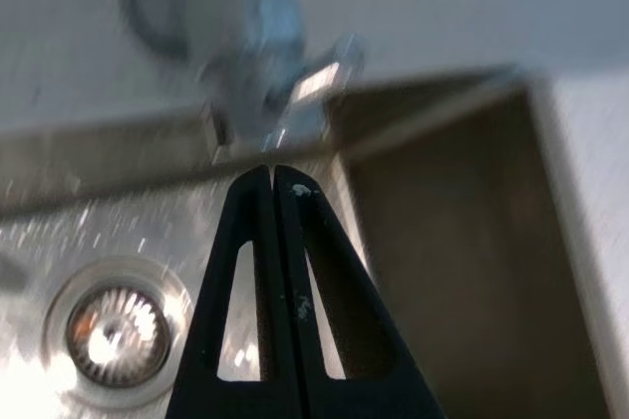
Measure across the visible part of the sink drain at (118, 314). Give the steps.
Physical size ~ 11.7 cm
Endpoints: (100, 406), (130, 257)
Apparent size = sqrt((130 - 100)**2 + (406 - 257)**2) = 152 px
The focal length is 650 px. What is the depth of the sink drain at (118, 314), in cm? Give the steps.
Distance = focal length * physical size / apparent size = 650 * 11.7 / 152 = 50.0 cm
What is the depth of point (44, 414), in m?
0.481
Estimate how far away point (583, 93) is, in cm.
44.6
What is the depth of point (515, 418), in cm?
46.7
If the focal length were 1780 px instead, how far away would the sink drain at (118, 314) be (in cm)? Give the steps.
Distance = focal length * physical size / apparent size = 1780 * 11.7 / 152 = 137.0 cm
